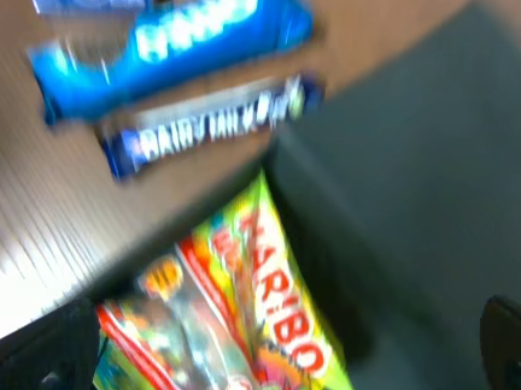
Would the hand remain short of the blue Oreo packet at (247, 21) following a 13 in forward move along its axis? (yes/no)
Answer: No
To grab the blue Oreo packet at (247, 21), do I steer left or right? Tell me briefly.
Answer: Hmm, left.
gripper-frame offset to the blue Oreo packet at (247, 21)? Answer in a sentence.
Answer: Go 1.0 in left, 2.5 in up and 8.1 in forward.
